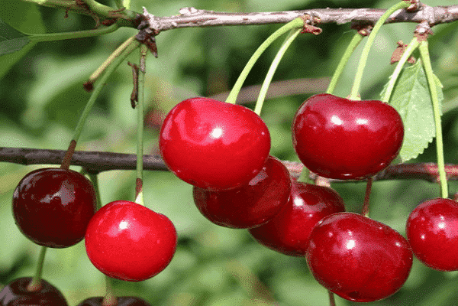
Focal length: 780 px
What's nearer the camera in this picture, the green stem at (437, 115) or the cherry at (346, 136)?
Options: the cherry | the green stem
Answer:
the cherry
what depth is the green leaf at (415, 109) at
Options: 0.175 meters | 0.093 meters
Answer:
0.175 meters
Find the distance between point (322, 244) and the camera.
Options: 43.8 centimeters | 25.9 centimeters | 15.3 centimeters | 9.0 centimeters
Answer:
15.3 centimeters
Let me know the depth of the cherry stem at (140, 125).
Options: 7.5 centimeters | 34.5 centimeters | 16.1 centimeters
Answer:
16.1 centimeters
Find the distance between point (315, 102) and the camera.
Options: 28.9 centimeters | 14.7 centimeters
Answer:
14.7 centimeters
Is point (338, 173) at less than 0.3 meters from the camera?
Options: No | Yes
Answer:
Yes
